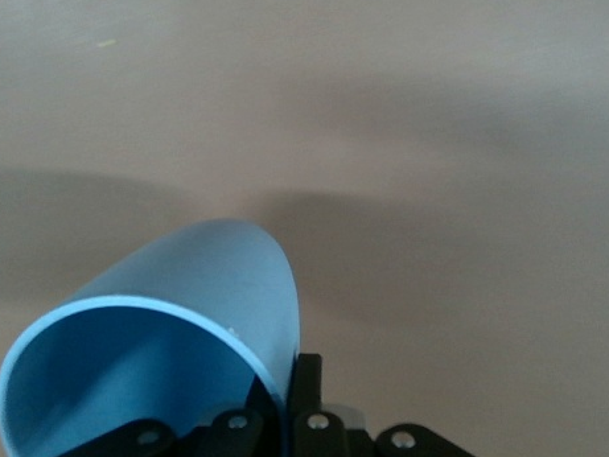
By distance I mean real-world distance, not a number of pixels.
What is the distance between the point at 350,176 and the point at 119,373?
162 mm

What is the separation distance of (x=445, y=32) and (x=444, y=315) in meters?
0.170

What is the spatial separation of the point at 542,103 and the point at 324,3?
13.6 centimetres

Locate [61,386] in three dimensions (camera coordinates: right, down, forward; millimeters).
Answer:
(-74, 48, 160)

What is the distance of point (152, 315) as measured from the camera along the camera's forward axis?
0.207 meters

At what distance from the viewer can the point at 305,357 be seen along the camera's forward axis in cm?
16.0

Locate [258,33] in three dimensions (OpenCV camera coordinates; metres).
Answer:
(-0.024, -0.101, 0.263)

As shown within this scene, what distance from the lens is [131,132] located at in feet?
0.901

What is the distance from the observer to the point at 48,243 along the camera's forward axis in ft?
0.954

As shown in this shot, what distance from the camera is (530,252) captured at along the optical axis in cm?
31.3

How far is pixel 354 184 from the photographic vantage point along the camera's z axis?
29.2 centimetres

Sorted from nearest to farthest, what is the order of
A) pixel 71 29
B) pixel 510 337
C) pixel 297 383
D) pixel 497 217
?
1. pixel 297 383
2. pixel 71 29
3. pixel 497 217
4. pixel 510 337

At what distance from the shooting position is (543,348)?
33.6 cm

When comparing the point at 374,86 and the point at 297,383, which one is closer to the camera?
the point at 297,383

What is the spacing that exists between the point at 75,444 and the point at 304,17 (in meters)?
0.214

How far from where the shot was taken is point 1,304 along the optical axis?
0.986ft

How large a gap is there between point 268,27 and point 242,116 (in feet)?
0.159

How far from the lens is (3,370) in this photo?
0.134 m

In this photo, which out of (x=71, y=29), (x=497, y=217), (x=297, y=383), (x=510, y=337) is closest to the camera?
(x=297, y=383)

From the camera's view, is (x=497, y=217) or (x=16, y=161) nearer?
(x=16, y=161)

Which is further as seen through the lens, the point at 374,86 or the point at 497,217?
the point at 497,217

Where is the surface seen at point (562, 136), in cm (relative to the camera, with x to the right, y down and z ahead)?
(15.0, -5.4, 29.1)

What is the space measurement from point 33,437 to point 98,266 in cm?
16.0
